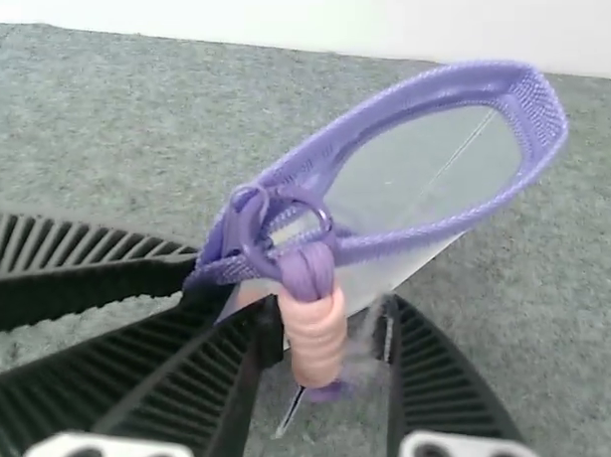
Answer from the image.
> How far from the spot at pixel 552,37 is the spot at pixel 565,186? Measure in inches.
7in
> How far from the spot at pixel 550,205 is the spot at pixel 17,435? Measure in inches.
16in
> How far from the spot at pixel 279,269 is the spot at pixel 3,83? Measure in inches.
19in
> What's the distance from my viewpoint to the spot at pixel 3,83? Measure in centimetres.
45cm
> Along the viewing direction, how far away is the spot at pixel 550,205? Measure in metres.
0.38m
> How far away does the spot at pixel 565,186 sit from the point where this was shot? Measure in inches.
16in
